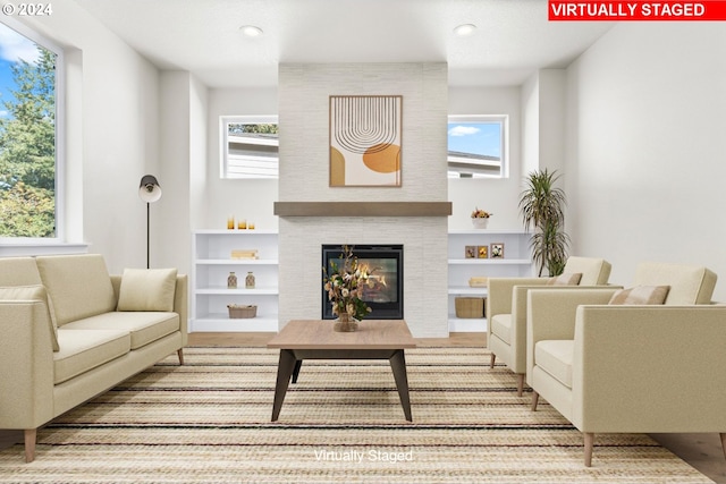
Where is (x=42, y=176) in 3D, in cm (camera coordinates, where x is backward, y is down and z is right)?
(-401, -51, -246)

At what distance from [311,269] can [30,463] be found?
3339 mm

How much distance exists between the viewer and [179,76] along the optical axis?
5.75m

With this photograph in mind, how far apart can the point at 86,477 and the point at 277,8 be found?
352cm

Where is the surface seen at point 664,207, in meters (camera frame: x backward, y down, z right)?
(-3.68, -0.24, 2.12)

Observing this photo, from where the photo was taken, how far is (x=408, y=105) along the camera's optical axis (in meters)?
5.44

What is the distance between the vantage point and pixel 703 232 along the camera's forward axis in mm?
3238

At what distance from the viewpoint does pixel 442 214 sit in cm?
531

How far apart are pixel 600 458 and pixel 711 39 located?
2601mm

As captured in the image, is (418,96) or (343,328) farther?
(418,96)

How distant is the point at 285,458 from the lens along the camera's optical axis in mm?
2367

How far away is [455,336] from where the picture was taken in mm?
5473

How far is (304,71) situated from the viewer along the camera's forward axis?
545 centimetres

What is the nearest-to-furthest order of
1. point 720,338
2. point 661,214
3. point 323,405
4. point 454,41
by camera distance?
point 720,338
point 323,405
point 661,214
point 454,41

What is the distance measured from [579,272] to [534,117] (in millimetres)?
2552

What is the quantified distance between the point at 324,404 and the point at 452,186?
374 cm

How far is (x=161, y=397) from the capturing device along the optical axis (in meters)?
3.28

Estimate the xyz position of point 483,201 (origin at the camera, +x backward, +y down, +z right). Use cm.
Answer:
(-623, -49, 144)

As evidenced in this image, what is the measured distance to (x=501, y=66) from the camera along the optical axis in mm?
5508

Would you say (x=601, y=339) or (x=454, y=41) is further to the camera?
(x=454, y=41)

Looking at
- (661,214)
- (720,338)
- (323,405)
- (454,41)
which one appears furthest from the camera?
(454,41)

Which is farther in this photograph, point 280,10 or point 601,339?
point 280,10

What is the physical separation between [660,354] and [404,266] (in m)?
3.31
